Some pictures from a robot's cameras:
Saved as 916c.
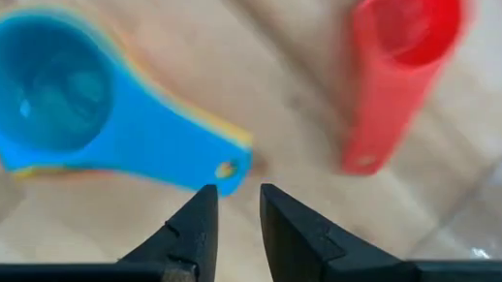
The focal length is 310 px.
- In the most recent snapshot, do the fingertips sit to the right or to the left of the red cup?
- Left
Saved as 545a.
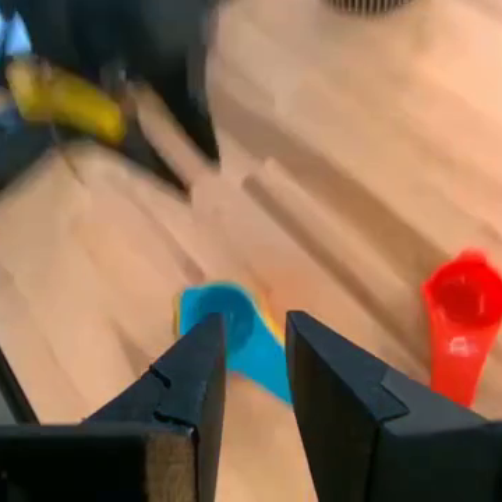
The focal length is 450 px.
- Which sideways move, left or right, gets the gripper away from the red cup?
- Left
